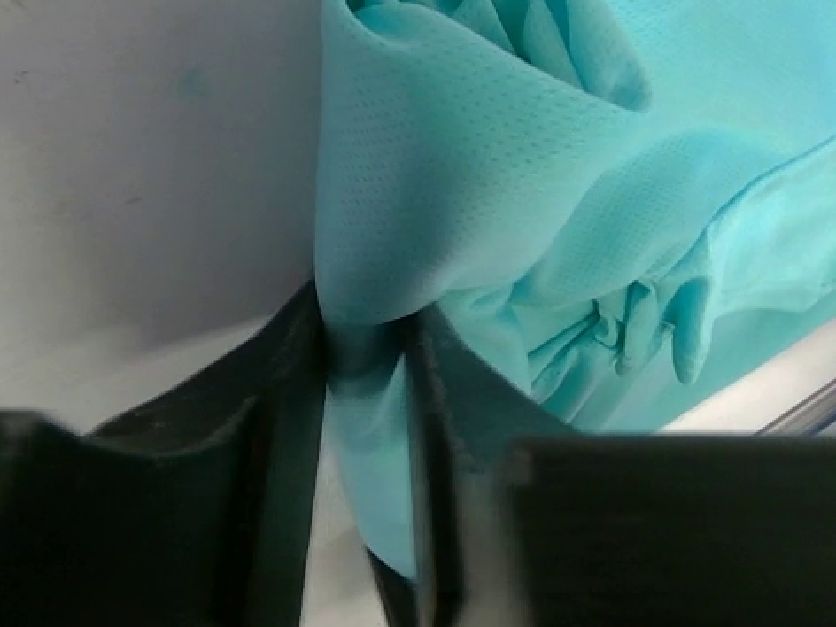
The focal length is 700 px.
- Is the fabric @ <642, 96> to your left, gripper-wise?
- no
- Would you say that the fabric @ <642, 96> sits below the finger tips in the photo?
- no
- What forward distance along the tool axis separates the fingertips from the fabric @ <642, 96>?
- 1in
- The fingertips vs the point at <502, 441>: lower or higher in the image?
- higher
